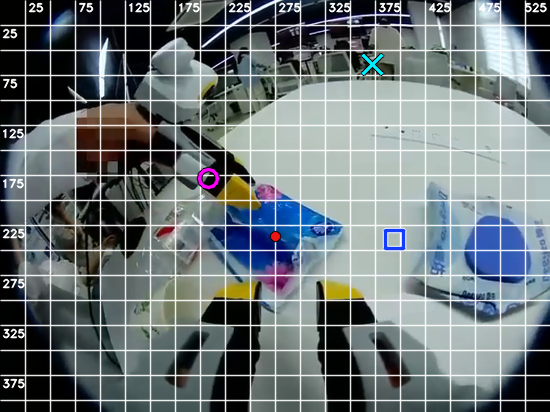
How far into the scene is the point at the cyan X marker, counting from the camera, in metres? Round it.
It's roughly 1.94 m from the lens.
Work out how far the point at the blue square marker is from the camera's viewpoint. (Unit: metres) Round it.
It's about 0.15 m away.
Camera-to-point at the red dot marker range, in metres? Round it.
Estimated at 0.15 m.
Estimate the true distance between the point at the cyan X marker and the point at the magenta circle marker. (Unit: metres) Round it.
Best guess: 3.08 m.
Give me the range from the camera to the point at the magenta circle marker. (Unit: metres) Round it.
0.15 m from the camera.
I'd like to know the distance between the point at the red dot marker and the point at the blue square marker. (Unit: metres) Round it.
Roughly 0.11 m.
